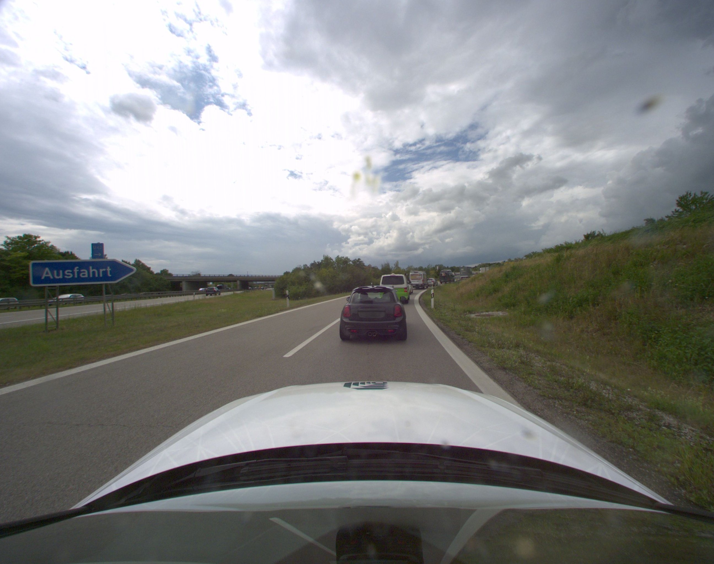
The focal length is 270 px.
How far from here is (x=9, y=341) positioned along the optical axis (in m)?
8.64

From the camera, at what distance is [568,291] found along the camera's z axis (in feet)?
33.1

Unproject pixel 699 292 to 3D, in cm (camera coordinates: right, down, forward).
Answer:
(750, 25, 594)

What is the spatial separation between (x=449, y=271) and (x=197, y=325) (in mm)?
52210

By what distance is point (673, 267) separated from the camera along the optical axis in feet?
23.1

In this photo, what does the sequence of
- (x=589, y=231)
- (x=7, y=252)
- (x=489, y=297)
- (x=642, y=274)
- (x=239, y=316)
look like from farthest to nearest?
1. (x=589, y=231)
2. (x=7, y=252)
3. (x=489, y=297)
4. (x=239, y=316)
5. (x=642, y=274)

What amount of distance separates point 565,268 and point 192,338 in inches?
588

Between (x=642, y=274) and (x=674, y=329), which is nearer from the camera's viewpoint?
(x=674, y=329)

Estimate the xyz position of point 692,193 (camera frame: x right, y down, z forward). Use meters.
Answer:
(45.16, -11.80, 36.56)

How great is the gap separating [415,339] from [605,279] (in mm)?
7172

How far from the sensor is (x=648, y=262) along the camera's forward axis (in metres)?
8.34

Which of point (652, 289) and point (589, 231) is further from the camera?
point (589, 231)

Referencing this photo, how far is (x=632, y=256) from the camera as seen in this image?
8.85m

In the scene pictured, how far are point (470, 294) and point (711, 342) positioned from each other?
14686mm

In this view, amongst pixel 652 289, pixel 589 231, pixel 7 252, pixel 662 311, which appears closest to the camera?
pixel 662 311

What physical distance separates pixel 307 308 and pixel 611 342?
13.3 m

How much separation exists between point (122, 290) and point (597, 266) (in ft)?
298

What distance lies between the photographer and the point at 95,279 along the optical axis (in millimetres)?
10776

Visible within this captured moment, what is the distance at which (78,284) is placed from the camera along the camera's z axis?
35.0 feet

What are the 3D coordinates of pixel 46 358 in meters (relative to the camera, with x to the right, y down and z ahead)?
(-7.02, 1.71, 5.94)

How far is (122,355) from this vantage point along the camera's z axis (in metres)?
5.75

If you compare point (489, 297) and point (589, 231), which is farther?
point (589, 231)

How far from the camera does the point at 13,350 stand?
6874 millimetres
